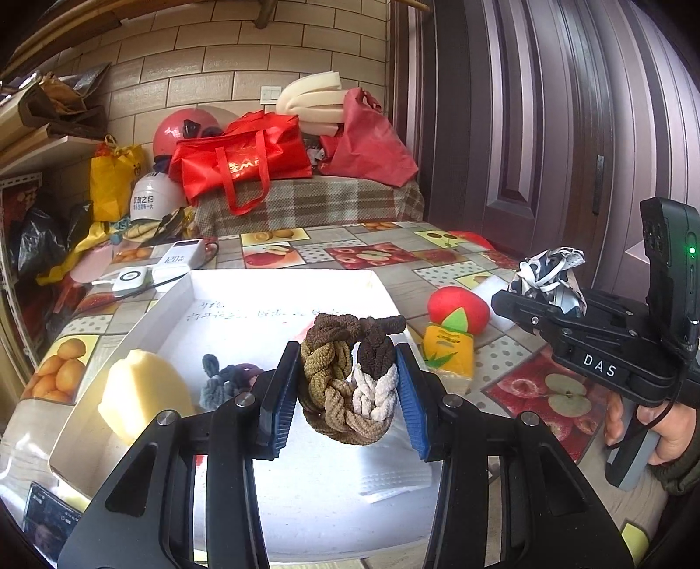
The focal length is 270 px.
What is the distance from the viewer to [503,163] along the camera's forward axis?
746mm

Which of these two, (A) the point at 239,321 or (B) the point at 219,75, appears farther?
(B) the point at 219,75

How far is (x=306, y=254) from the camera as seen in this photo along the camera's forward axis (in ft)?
1.667

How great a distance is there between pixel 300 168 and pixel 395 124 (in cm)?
48.6

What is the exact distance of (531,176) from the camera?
65.5cm

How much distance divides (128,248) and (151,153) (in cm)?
46.3

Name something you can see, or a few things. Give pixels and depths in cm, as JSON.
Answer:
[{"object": "folded white cloth", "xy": [393, 476], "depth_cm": 11.7}, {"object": "red plush fruit", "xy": [457, 306], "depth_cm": 25.4}, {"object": "power bank", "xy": [180, 262], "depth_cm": 35.5}, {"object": "white box", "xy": [280, 288], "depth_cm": 33.7}, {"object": "dark door", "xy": [547, 131], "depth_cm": 54.2}, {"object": "yellow sponge", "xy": [140, 394], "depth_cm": 11.4}]

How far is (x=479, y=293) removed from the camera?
34.5cm

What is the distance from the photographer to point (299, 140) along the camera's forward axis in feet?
2.371

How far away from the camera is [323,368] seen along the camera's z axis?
3.99 inches

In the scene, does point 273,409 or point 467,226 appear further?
point 467,226

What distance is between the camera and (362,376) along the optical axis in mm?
100

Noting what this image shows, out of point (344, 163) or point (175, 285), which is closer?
point (175, 285)

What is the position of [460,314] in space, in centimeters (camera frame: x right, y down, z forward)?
(11.1, 2.7, 24.4)

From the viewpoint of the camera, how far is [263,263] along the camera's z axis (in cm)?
46.0

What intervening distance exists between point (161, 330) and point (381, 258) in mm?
388

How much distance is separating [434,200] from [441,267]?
20.45 inches

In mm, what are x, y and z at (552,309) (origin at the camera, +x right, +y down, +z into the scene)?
(130, 15, 133)
